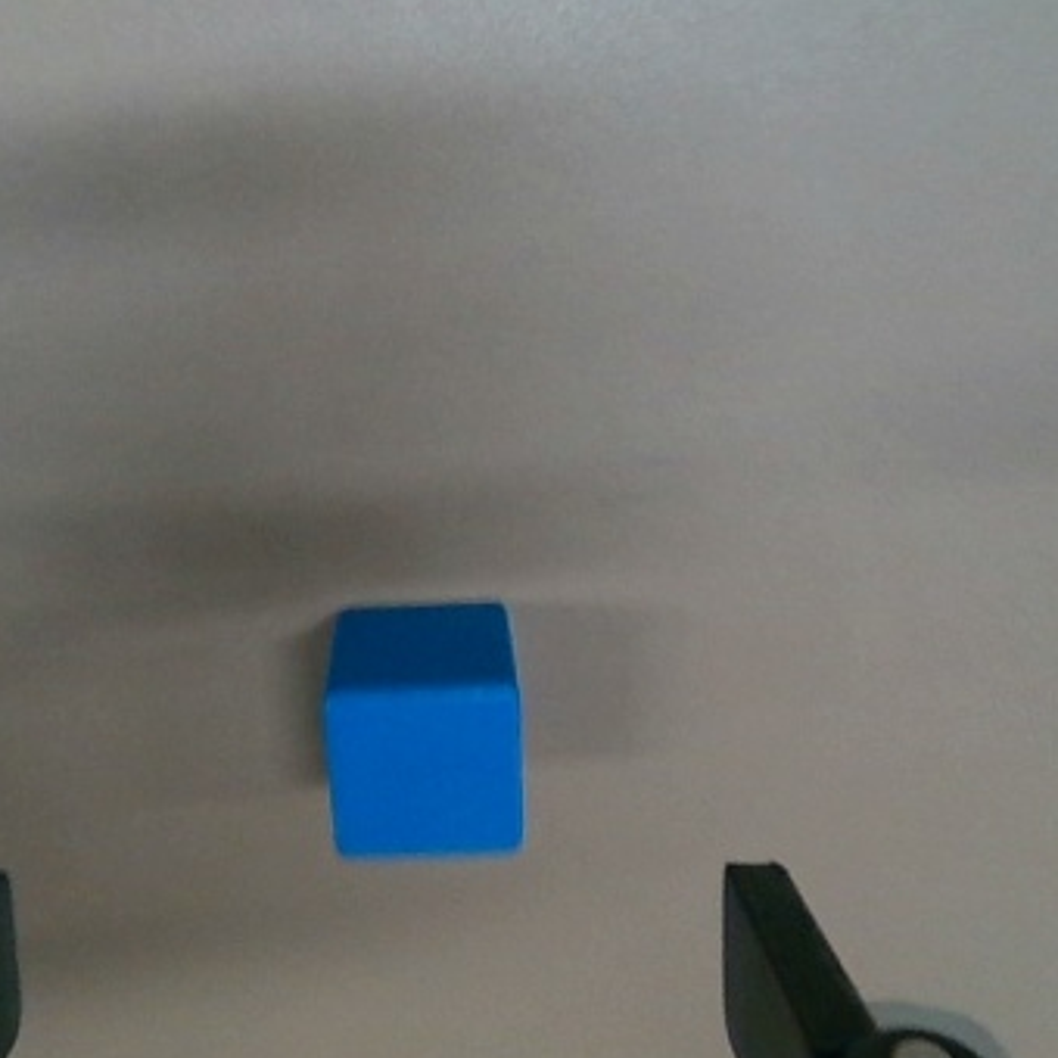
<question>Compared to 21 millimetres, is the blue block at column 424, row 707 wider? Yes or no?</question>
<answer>Yes.</answer>
